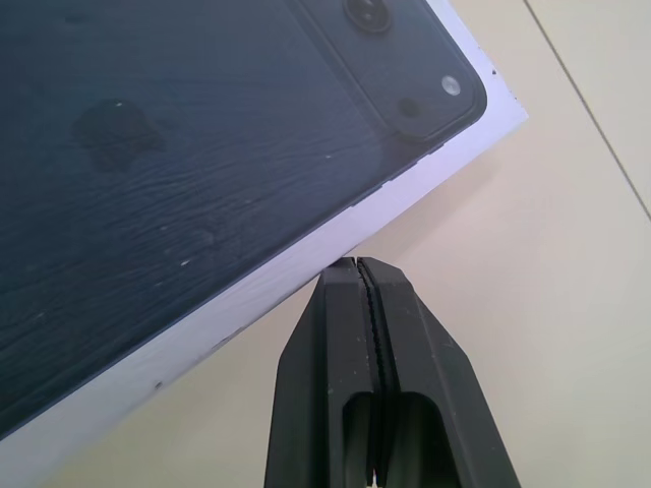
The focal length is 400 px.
distance from camera to the surface at x=507, y=129: 4.9 in
larger camera distance the surface at x=484, y=92 or the surface at x=369, y=287: the surface at x=484, y=92
closer one (the surface at x=38, y=223, the surface at x=236, y=39): the surface at x=38, y=223
Distance (the surface at x=132, y=39, the surface at x=507, y=129): 4.2 in
depth of the surface at x=103, y=81: 3.4 in
d(the surface at x=484, y=92, the surface at x=369, y=287): 3.2 in
the surface at x=132, y=39 depth value: 3.6 in
